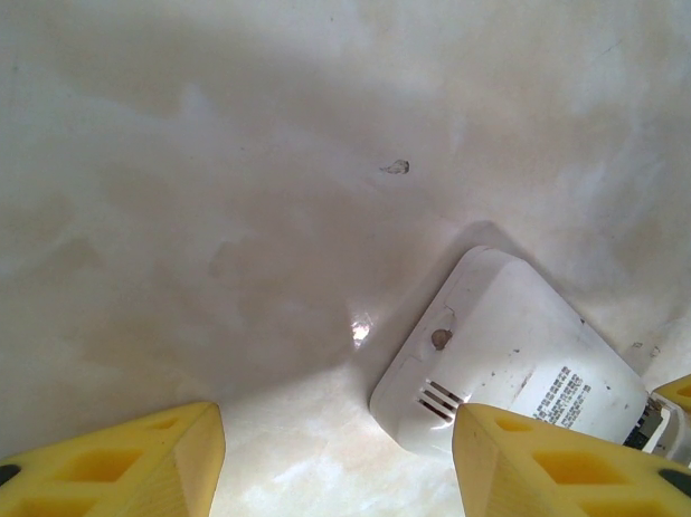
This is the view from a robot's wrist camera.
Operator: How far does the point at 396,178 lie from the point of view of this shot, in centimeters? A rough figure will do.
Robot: 10 cm, roughly.
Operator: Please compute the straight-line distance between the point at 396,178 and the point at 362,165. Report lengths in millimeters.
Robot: ~9 mm
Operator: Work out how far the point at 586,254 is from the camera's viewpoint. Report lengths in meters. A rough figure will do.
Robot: Estimated at 0.14 m.
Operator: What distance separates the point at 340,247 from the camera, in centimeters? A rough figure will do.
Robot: Close to 9 cm.
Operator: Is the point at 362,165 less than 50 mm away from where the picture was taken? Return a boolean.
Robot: False
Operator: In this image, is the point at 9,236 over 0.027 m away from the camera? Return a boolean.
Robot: True
